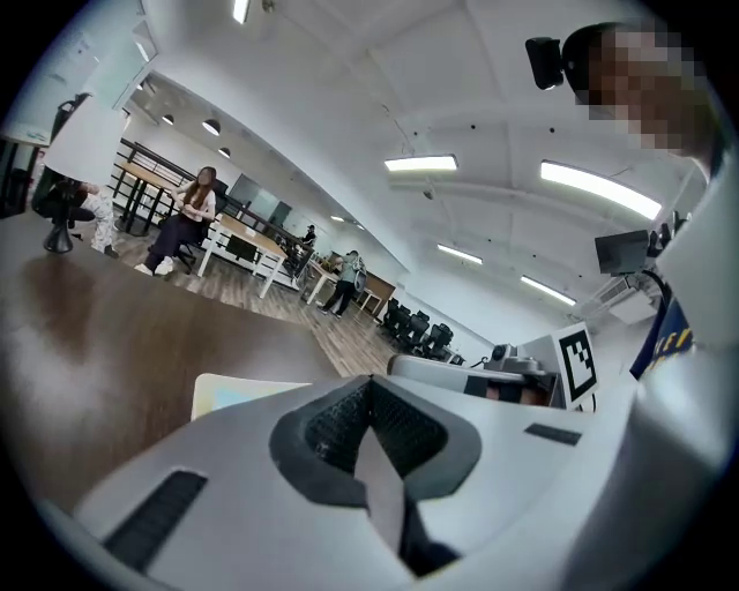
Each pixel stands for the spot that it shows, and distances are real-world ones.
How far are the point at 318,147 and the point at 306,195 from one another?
4044 mm

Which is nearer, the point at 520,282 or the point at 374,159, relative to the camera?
the point at 374,159

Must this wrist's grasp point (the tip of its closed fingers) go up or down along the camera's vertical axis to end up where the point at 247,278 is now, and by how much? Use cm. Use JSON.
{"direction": "up", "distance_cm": 27.8}

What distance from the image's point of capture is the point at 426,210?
406.0cm

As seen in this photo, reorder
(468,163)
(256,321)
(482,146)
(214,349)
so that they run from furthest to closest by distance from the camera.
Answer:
(468,163)
(482,146)
(256,321)
(214,349)

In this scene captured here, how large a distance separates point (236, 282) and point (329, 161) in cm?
283.8

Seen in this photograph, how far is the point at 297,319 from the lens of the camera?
8.135ft

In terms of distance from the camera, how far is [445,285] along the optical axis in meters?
5.252

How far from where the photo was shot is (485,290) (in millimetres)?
4518

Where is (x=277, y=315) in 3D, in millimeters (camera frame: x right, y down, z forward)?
(-1232, 318, 2185)

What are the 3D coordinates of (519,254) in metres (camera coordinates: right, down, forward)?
(3.312, -0.835, 3.106)

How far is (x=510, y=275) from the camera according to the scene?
3.928 meters

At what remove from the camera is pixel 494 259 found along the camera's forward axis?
3866 millimetres

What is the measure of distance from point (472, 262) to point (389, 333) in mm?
3234

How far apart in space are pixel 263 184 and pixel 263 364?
25.858 feet

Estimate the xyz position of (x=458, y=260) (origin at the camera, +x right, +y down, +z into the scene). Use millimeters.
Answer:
(2878, -1025, 5166)

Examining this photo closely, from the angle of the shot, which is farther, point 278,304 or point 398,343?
point 398,343

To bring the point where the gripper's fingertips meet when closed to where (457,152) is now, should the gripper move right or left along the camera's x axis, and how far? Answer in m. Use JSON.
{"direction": "right", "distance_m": 1.415}

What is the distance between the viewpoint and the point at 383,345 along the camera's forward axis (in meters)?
3.911

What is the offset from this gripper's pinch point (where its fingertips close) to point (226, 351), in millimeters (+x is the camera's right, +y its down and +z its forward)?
(-356, 92, 235)

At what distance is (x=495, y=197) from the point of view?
242.6 centimetres

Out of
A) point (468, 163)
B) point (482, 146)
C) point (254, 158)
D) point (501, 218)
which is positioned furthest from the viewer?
point (254, 158)

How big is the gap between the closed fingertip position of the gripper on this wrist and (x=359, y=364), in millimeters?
2497

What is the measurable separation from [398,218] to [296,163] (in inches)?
123.32

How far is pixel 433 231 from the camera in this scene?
4.700 meters

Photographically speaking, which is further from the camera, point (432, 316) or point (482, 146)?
point (432, 316)

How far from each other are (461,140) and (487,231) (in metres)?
2.057
